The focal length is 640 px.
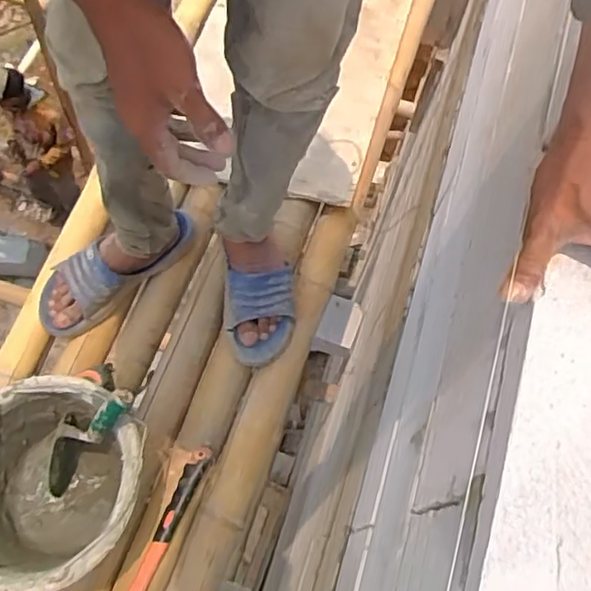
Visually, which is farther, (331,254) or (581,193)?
(331,254)

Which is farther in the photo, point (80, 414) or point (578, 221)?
point (80, 414)

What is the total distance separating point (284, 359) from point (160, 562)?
34.4 centimetres

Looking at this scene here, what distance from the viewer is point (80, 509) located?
0.875 meters

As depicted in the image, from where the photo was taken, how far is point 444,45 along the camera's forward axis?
2.330 metres

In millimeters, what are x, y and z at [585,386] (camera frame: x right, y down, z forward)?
(195, 61, 438)

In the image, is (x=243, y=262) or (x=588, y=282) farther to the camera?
(x=243, y=262)

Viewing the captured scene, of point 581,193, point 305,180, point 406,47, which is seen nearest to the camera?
point 581,193

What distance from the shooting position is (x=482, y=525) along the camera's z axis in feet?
1.375

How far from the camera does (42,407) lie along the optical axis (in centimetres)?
83.9

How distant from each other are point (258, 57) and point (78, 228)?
0.570 meters

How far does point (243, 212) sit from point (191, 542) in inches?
18.61

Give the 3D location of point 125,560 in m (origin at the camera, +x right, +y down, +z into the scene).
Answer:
(-0.241, 0.373, 0.902)

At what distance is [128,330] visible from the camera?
3.352ft

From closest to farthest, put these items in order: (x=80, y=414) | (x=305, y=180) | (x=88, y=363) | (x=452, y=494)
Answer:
(x=452, y=494) → (x=80, y=414) → (x=88, y=363) → (x=305, y=180)

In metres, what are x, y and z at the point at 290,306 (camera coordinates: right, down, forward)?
(-0.009, 0.017, 1.007)

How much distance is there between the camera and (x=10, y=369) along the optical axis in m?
0.979

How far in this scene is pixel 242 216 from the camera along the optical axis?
2.943 ft

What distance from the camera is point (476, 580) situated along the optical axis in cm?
40.6

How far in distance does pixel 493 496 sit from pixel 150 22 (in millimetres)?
388

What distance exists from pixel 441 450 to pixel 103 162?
1.722 feet

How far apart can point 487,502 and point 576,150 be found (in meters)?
0.243

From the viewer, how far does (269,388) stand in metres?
1.007
